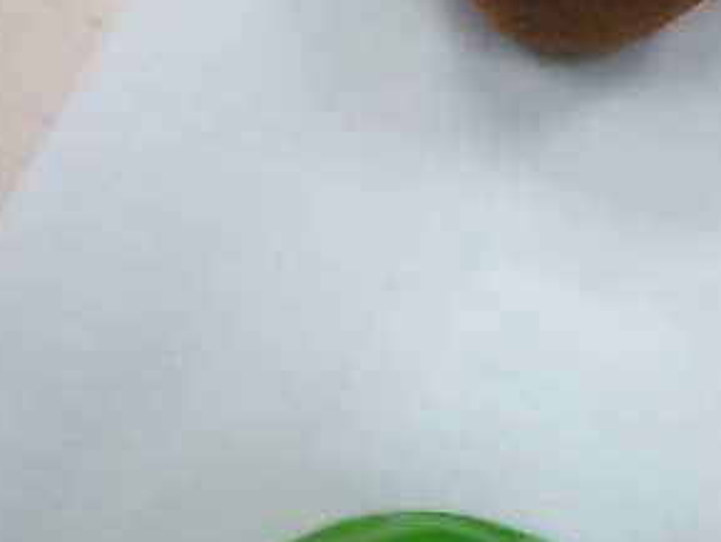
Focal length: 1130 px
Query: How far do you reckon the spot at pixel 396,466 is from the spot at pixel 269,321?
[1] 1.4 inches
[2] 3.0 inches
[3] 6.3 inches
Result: 1
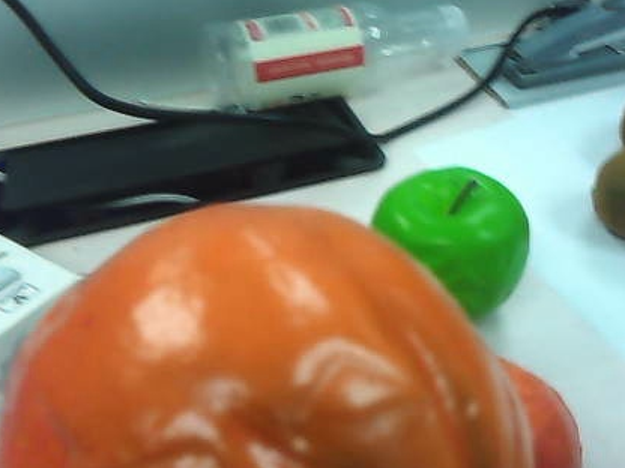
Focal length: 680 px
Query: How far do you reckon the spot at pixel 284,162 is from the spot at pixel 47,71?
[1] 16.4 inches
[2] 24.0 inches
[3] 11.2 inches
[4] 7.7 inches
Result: 4
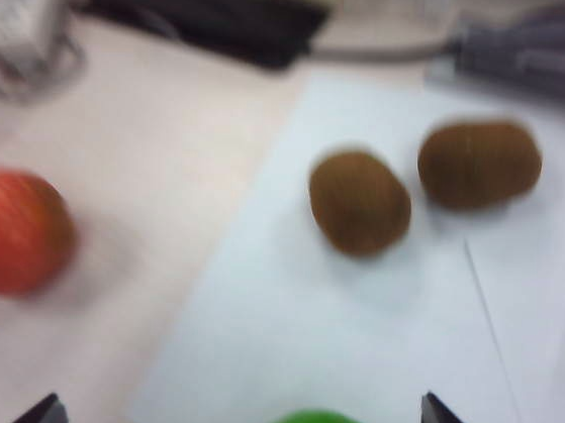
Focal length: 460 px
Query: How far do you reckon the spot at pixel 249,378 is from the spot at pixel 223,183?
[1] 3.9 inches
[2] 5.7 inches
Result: 2
